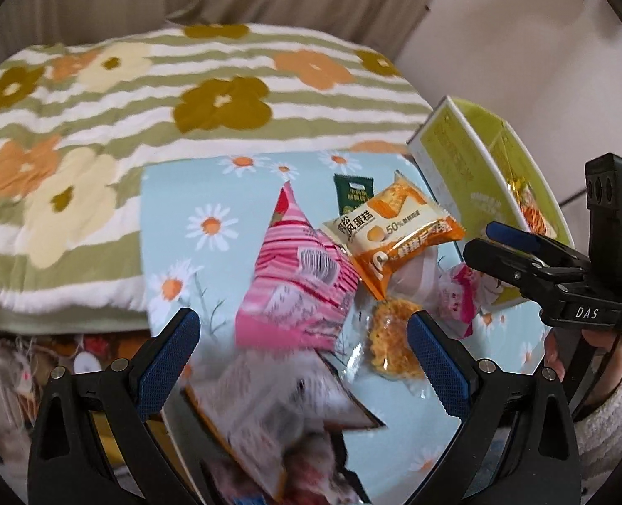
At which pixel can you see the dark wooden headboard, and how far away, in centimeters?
no dark wooden headboard in view
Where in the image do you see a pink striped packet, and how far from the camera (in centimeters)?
(299,285), 16.3 centimeters
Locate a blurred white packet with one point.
(287,405)
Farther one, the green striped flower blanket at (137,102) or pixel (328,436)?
green striped flower blanket at (137,102)
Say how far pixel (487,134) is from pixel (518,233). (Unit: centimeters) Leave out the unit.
35.8
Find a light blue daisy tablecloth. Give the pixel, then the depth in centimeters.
(205,202), 24.9 centimeters
